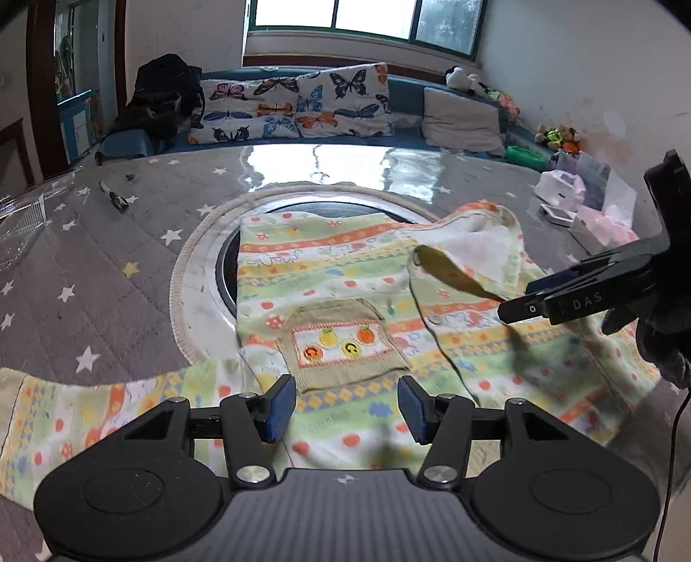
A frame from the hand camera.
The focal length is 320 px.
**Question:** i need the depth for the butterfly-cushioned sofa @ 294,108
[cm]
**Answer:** 157.7 cm.

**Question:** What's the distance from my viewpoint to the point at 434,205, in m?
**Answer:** 0.420 m from the camera.

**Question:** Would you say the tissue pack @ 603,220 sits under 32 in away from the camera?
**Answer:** yes

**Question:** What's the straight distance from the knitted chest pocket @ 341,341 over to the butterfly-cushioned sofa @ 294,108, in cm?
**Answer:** They're about 179.0 cm apart.

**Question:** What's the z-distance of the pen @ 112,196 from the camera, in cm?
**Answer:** I'd estimate 34.4 cm.

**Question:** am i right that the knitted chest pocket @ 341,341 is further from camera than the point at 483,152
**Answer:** no

